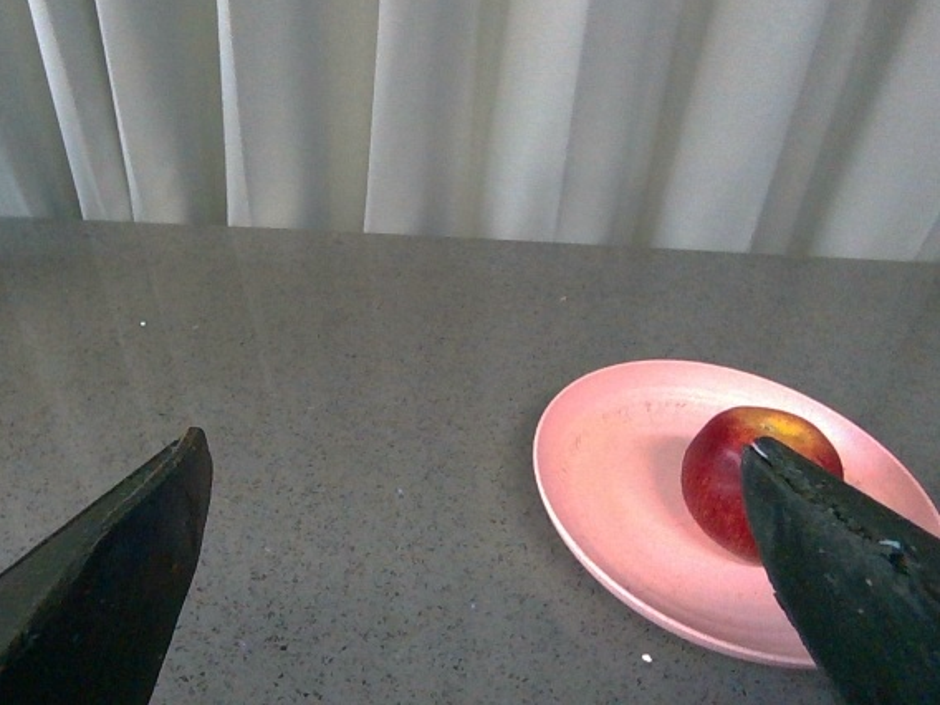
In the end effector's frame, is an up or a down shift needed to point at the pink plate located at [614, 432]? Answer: down
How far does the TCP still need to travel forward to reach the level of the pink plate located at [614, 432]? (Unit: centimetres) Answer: 27.7
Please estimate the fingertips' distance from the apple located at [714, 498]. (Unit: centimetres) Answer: 30.8
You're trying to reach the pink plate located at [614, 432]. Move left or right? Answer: right
